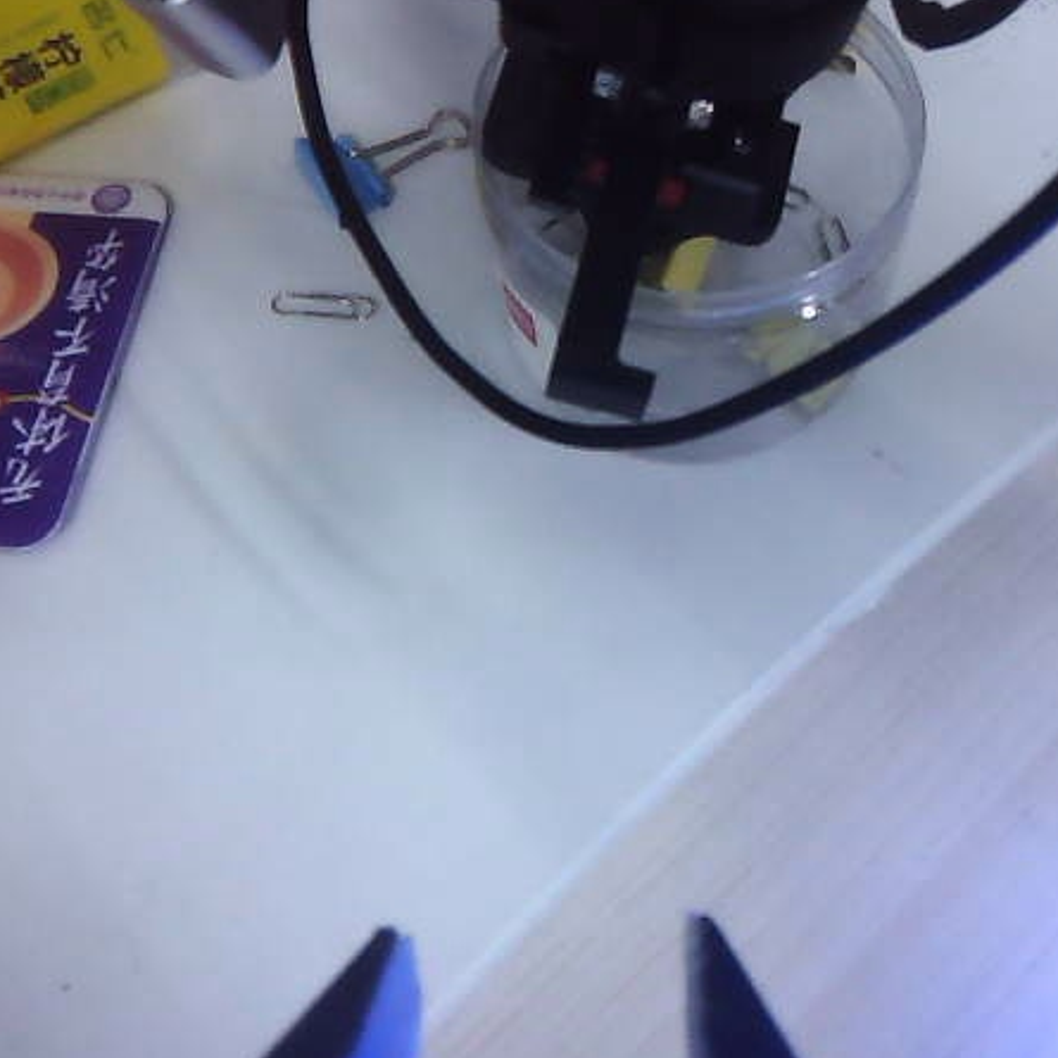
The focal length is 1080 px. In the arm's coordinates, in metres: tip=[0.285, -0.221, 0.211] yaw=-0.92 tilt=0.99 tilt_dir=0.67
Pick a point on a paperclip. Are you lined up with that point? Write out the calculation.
Paperclip: pixel (329, 305)
Going straight down, the gripper lands at: (640, 1044)
Offset right in the picture: about -0.085 m
Offset up in the picture: about 0.174 m
Picture right, in the arm's axes = (cos(yaw), sin(yaw)) = (cos(-0.92), sin(-0.92)) = (0.606, -0.796)
Picture up, in the arm's axes = (-sin(yaw), cos(yaw)) = (0.796, 0.606)
Move = offset right * picture right + offset up * picture up = -0.085 * (0.606, -0.796) + 0.174 * (0.796, 0.606) = (0.087, 0.173) m
New position = tip + move = (0.285, -0.221) + (0.087, 0.173) = (0.372, -0.048) m
Distance to move = sqrt(0.087^2 + 0.173^2) = 0.194 m
Lined up (within 0.02 m)? 0.194 >= 0.02, so no
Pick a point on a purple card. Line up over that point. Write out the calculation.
Purple card: pixel (15, 279)
Going straight down, the gripper lands at: (640, 1044)
Offset right in the picture: about -0.167 m
Offset up in the picture: about 0.176 m
Picture right, in the arm's axes = (cos(yaw), sin(yaw)) = (cos(-0.92), sin(-0.92)) = (0.606, -0.796)
Picture up, in the arm's axes = (-sin(yaw), cos(yaw)) = (0.796, 0.606)
Move = offset right * picture right + offset up * picture up = -0.167 * (0.606, -0.796) + 0.176 * (0.796, 0.606) = (0.039, 0.240) m
New position = tip + move = (0.285, -0.221) + (0.039, 0.240) = (0.324, 0.019) m
Distance to move = sqrt(0.039^2 + 0.240^2) = 0.243 m
Lined up already (within 0.02 m)? 0.243 >= 0.02, so no
